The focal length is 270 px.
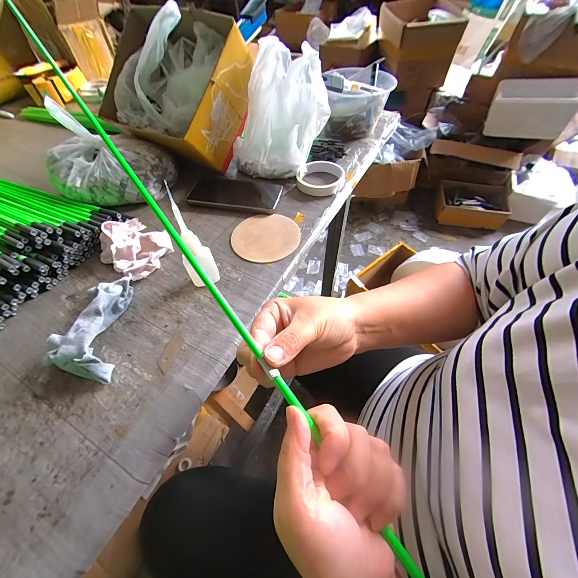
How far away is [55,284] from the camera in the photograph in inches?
14.73

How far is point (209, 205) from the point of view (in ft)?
1.50

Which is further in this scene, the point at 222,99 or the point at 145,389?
the point at 222,99

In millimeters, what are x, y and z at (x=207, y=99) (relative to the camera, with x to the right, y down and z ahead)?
(-126, -296, 415)

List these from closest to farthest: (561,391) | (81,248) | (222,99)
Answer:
(561,391) < (81,248) < (222,99)

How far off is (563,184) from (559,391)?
5.627ft

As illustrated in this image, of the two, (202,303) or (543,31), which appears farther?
(543,31)

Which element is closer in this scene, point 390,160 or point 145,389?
point 145,389

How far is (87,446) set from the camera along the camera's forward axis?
0.839 feet

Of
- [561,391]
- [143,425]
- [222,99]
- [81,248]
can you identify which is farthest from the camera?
[222,99]

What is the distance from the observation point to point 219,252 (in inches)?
15.96

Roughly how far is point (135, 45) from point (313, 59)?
11.73 inches

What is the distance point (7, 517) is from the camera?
226 millimetres

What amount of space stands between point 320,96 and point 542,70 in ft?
3.69

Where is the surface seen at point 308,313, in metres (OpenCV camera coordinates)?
(0.016, 0.020, 0.220)

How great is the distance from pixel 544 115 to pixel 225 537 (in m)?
1.64

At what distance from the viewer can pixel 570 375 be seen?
16.5 cm

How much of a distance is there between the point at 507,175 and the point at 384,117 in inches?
41.14

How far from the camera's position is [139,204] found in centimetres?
47.6

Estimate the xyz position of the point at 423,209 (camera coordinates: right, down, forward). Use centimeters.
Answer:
(70.8, -41.8, 140.2)

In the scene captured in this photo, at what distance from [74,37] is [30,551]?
110.7 cm

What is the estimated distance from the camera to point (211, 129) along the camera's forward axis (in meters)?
0.44

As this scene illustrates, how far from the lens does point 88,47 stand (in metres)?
0.76
